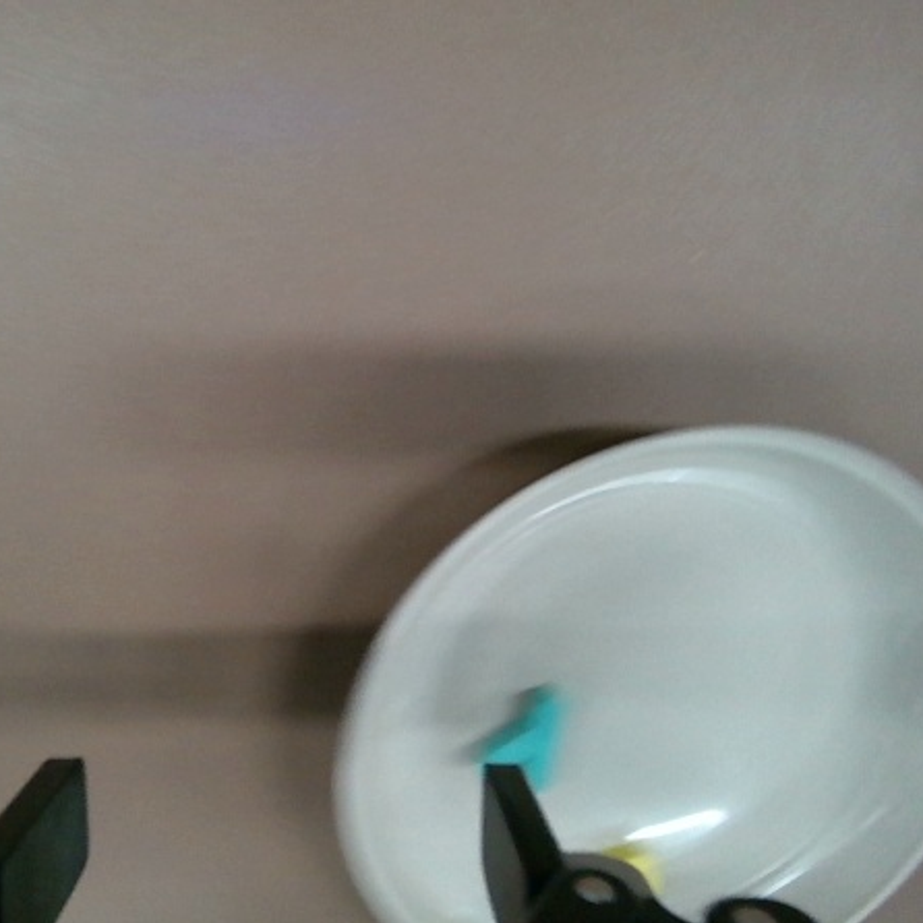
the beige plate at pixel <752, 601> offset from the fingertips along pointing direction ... 85 millimeters
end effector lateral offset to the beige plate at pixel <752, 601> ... right by 139 millimeters
